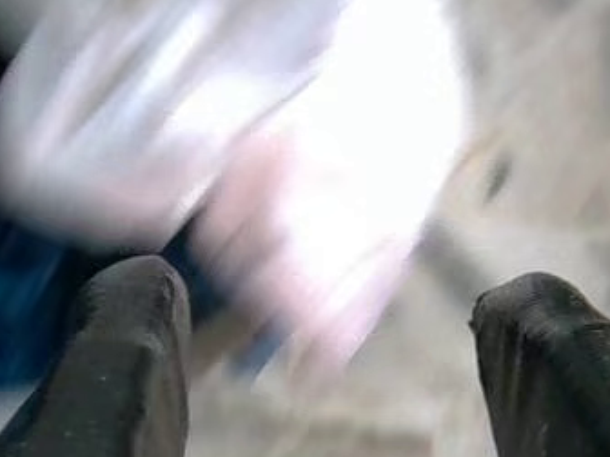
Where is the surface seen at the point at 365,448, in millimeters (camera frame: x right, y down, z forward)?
(82, 300, 971)

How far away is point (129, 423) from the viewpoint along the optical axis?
0.062 m

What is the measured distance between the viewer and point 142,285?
87 millimetres

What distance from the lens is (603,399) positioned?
0.065 m

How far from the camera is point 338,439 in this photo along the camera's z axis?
3.121 feet

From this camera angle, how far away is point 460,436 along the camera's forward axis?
1.070 metres

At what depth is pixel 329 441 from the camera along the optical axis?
942 mm

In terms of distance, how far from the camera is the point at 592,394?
0.218ft

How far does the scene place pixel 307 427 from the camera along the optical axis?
932 mm

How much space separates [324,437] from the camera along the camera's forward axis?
94.0 centimetres
